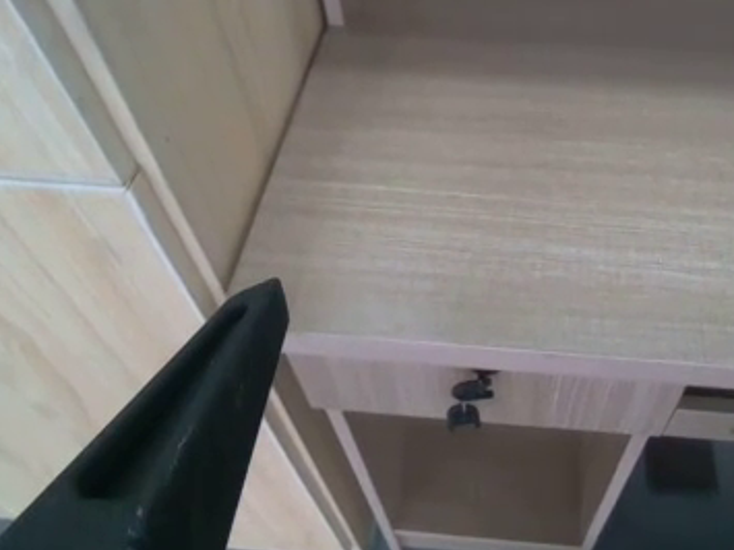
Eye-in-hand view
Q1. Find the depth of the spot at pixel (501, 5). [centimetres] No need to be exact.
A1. 61

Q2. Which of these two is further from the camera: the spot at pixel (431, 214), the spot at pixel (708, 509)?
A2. spot at pixel (708, 509)

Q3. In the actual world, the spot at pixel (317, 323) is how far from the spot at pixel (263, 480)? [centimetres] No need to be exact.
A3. 33

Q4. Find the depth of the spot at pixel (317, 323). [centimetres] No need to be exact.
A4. 43

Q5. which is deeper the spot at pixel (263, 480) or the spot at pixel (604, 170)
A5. spot at pixel (263, 480)

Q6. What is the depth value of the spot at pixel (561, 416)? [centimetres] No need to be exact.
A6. 49

